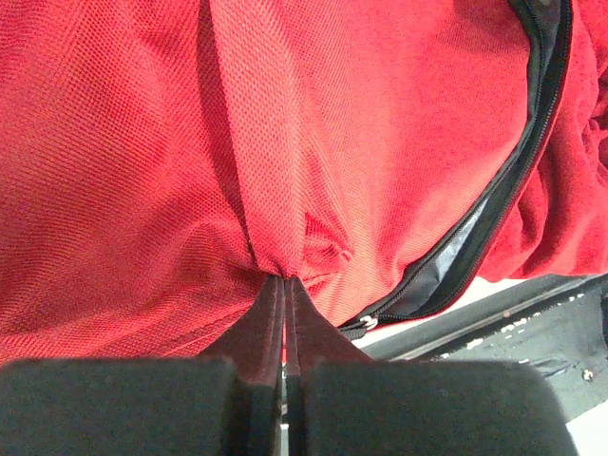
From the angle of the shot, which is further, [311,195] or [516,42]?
[516,42]

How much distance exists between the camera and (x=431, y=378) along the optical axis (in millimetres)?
34

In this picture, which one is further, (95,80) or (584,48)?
(584,48)

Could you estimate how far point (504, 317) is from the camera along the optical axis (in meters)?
0.331

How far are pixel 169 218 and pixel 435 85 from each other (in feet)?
0.463

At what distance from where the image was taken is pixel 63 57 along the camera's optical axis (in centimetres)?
11.3

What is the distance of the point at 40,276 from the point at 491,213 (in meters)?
0.206

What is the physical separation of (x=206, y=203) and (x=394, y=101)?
0.099m

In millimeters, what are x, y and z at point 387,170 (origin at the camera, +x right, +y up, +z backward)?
(37, 26, -183)

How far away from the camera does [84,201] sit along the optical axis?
0.124 meters

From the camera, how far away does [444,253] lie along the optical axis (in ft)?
0.696

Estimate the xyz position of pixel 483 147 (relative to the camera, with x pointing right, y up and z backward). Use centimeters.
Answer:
(8.9, 4.0, -20.5)

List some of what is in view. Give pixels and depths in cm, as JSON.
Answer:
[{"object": "open zipper", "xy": [460, 256], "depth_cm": 21.9}]

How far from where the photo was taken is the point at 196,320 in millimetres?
142

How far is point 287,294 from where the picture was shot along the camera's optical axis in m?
0.123

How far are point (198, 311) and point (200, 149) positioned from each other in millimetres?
56

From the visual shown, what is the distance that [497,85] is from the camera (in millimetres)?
212

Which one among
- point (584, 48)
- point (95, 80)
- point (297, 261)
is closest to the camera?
point (95, 80)
